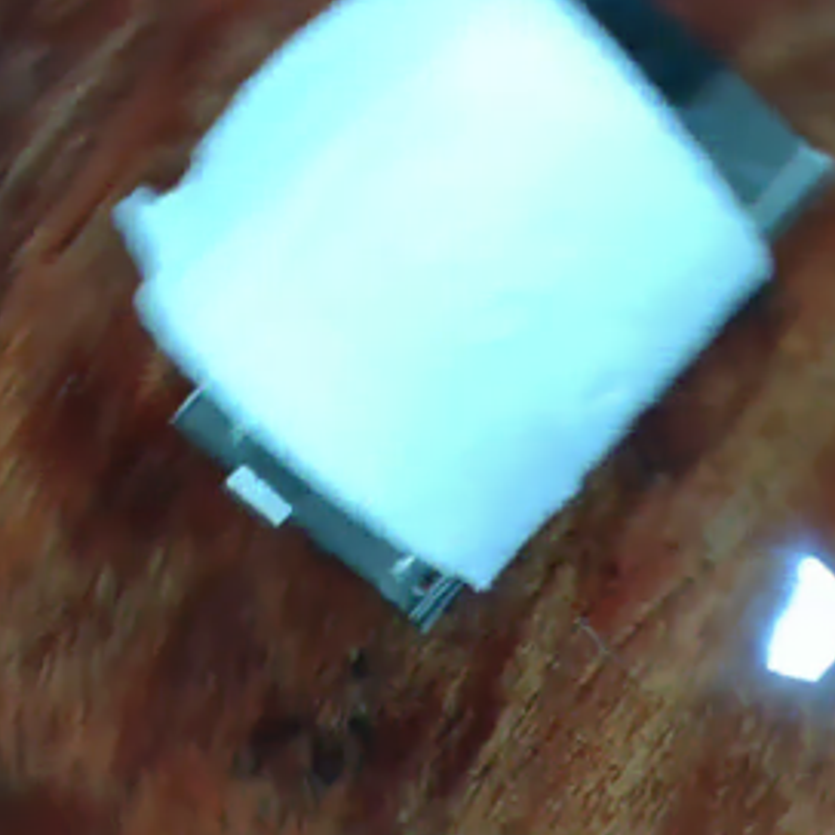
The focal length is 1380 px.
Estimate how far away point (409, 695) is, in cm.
43.7
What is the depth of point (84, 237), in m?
0.428
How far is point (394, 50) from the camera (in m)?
0.310
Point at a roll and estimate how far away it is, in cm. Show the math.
Location: (446, 247)
Edges: (258, 441), (631, 68)
Size in pixels = sqrt((631 - 258)**2 + (441 - 68)**2) = 528 px
Real size ~ 11.4 cm
Depth = focal length * real size / size in pixels = 1380 * 11.4 / 528 = 29.8 cm
